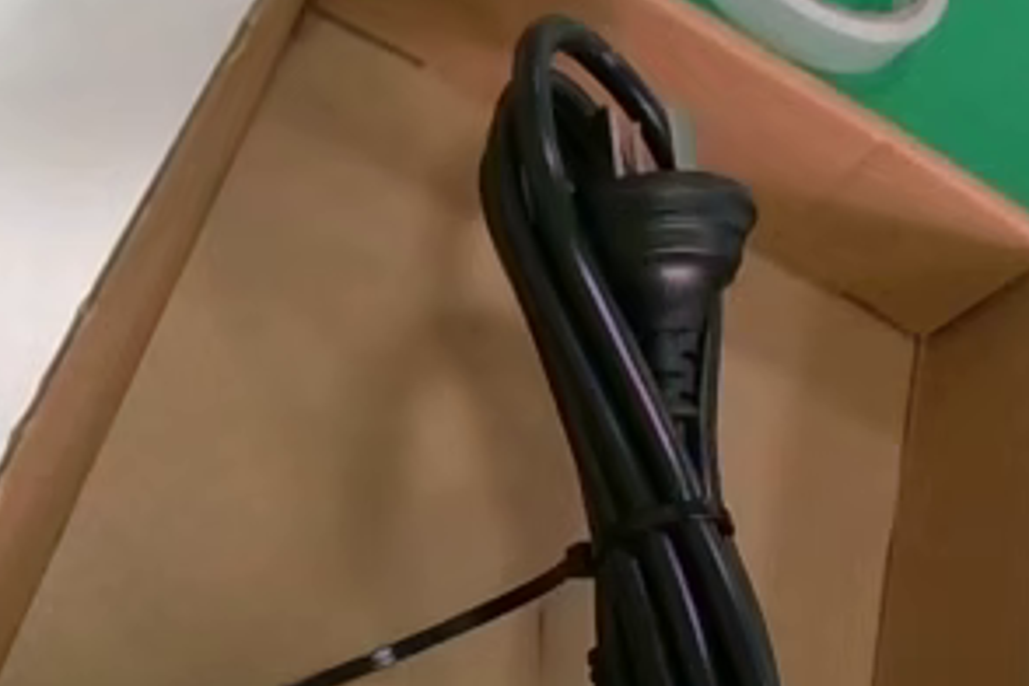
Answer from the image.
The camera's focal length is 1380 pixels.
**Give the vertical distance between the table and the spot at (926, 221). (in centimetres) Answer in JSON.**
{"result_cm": 3}

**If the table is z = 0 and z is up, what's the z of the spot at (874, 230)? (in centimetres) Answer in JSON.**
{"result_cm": 2}

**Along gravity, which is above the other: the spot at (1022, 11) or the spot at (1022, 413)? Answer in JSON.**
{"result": "spot at (1022, 413)"}

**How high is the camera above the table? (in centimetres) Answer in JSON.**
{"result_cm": 24}

